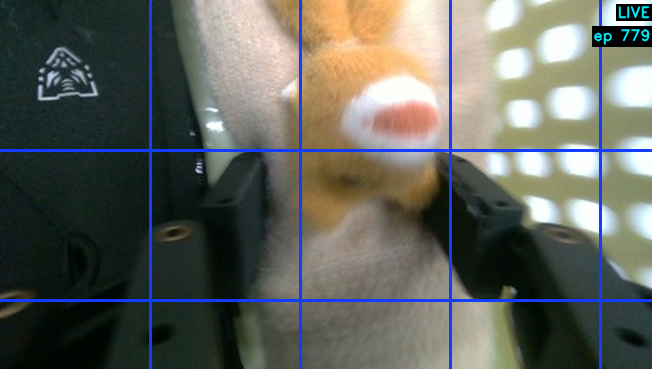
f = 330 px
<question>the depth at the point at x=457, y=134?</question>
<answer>It's roughly 11.9 cm from the lens.</answer>
